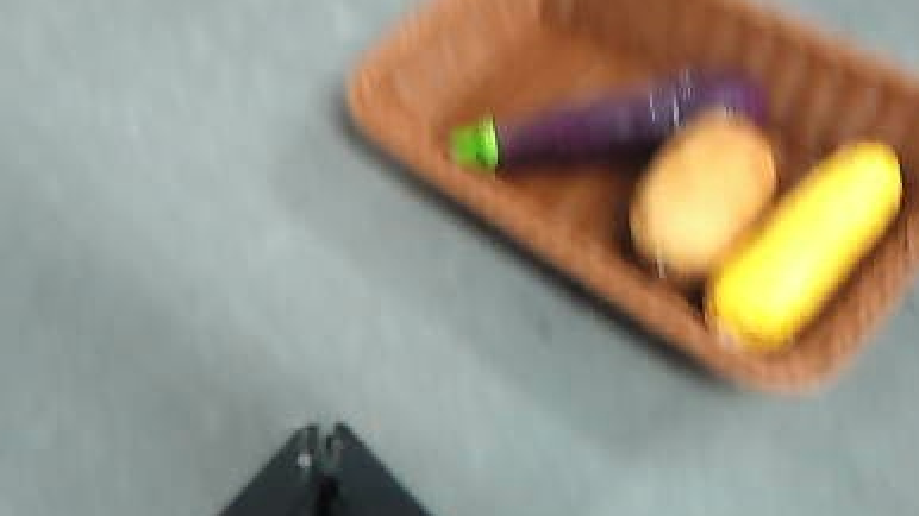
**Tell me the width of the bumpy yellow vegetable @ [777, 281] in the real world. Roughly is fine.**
5 centimeters

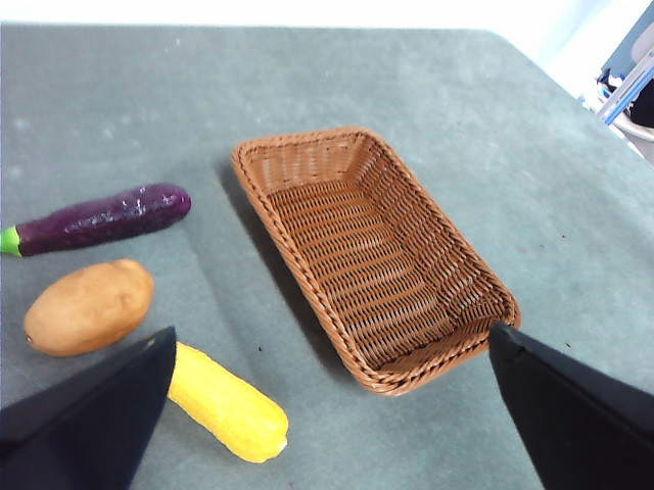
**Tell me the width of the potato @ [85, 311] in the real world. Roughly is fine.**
6 centimeters

